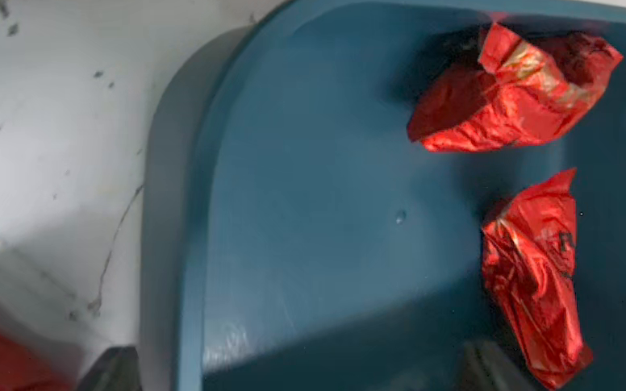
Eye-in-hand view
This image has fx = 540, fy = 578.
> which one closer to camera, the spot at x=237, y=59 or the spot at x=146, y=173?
The spot at x=237, y=59 is closer to the camera.
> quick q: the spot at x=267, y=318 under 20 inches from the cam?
Yes.
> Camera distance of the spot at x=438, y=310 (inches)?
10.3 inches or so.
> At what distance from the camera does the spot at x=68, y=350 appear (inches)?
Looks like 6.8 inches.
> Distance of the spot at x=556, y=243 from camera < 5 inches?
No.
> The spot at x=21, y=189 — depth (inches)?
That's 6.0 inches.
